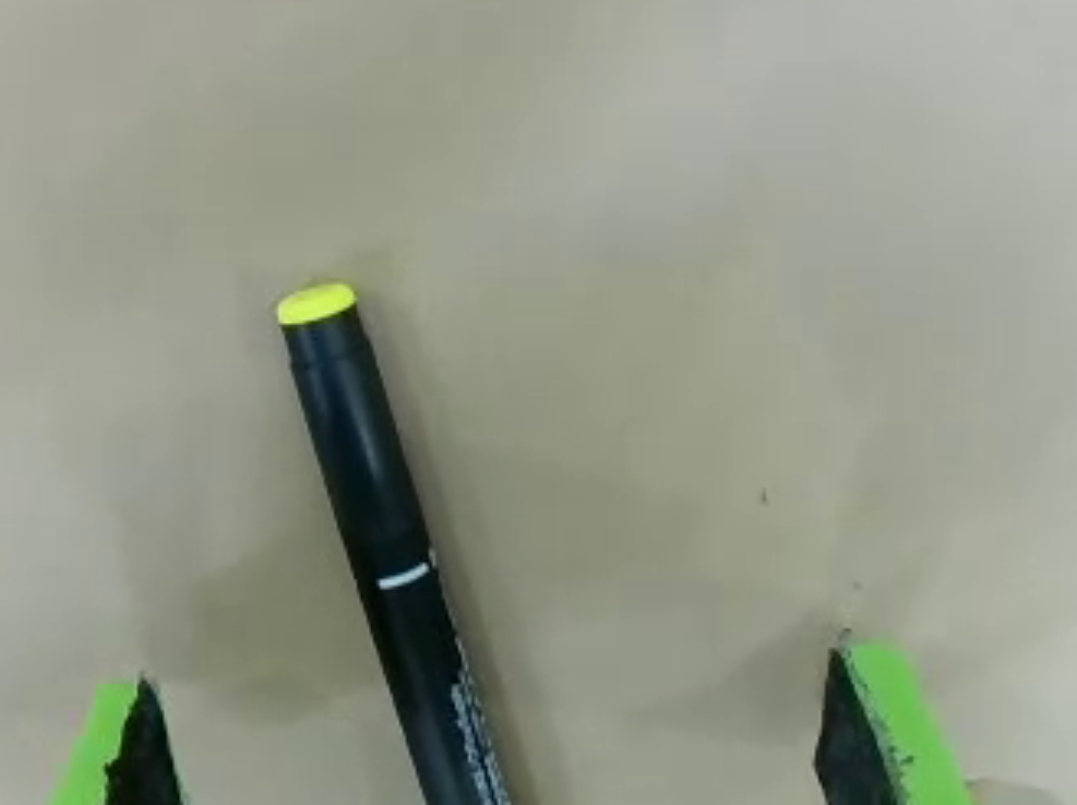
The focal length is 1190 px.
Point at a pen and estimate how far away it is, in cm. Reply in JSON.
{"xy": [348, 417], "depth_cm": 13.5}
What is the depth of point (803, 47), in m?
0.125
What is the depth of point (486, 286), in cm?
13.7
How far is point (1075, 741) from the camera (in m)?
0.151
